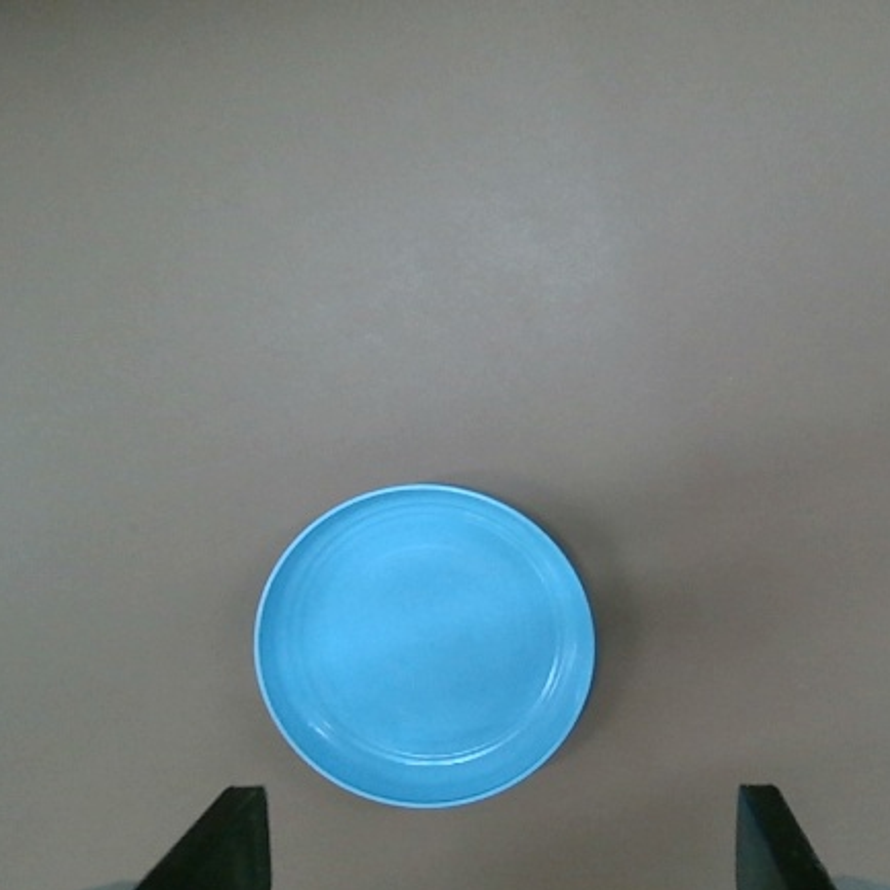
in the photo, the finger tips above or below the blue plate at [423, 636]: Below.
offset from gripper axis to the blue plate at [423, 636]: 0.070 m to the left; 0.047 m down.
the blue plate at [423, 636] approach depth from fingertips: 0.313 m.
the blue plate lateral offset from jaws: 0.070 m to the left.
